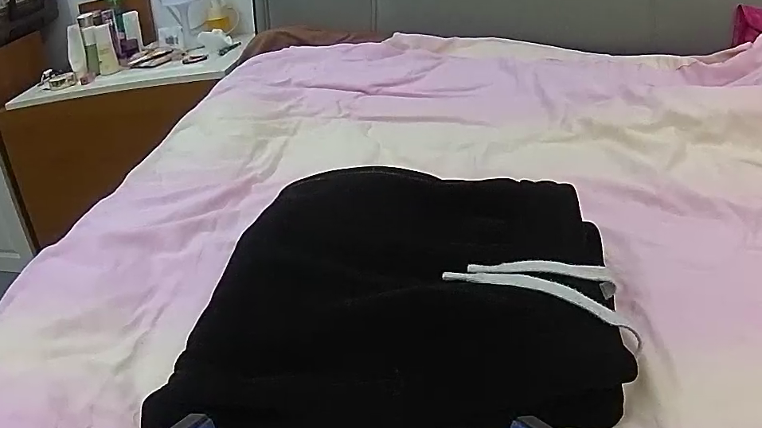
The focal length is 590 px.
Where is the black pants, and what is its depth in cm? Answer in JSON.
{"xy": [399, 308], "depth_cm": 39.1}
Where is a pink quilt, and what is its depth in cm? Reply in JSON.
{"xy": [756, 245], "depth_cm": 52.1}
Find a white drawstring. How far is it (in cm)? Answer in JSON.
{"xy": [549, 288], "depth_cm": 40.5}
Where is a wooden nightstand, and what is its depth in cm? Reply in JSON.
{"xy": [95, 148], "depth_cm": 134.6}
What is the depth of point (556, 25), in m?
1.147
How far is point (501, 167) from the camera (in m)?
0.684
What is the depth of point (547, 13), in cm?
114.6
